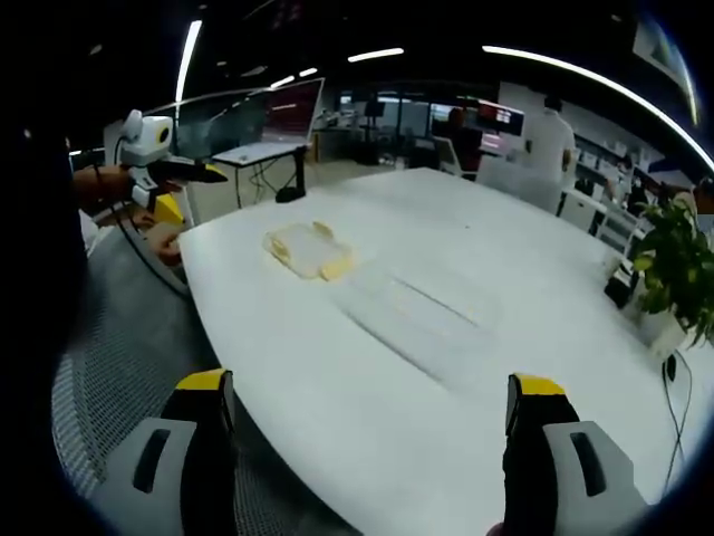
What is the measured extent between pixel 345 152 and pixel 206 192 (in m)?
3.315

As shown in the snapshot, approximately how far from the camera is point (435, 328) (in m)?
0.291

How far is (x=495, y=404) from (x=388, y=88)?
16.608 feet

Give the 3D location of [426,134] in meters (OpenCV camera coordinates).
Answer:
(1.105, -2.500, 3.697)

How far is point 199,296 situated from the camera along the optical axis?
311mm

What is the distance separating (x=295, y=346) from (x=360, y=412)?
0.109 meters

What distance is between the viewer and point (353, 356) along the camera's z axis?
0.836ft

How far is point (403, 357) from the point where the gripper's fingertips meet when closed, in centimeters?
13.9

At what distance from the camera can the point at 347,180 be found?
843mm

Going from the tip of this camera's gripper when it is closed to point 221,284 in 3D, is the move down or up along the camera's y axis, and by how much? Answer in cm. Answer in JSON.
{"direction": "up", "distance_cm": 3.4}

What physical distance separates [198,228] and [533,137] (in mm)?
2941

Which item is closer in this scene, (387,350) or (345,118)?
(387,350)

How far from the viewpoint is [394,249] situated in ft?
1.453

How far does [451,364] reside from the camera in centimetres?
24.7

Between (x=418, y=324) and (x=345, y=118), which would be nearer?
(x=418, y=324)

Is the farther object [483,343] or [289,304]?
[289,304]

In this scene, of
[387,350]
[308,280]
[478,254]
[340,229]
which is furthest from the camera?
[340,229]

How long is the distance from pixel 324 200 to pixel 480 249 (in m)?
0.439

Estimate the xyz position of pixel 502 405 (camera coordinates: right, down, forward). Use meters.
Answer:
(0.150, 0.148, 0.197)

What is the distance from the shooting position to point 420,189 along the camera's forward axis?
796mm

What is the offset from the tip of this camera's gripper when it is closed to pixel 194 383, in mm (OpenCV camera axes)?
(-90, -4, -49)

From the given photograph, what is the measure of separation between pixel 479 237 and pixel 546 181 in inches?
29.29

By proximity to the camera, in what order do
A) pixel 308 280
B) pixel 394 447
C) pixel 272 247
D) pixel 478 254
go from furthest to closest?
pixel 478 254 > pixel 272 247 > pixel 308 280 > pixel 394 447

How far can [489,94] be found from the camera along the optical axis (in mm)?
2706

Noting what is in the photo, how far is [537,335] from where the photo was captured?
0.276 meters

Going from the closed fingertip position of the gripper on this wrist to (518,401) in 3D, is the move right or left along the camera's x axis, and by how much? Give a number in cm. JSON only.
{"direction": "right", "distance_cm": 5.1}

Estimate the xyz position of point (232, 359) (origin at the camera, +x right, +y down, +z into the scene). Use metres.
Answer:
(-0.158, 0.104, 0.234)
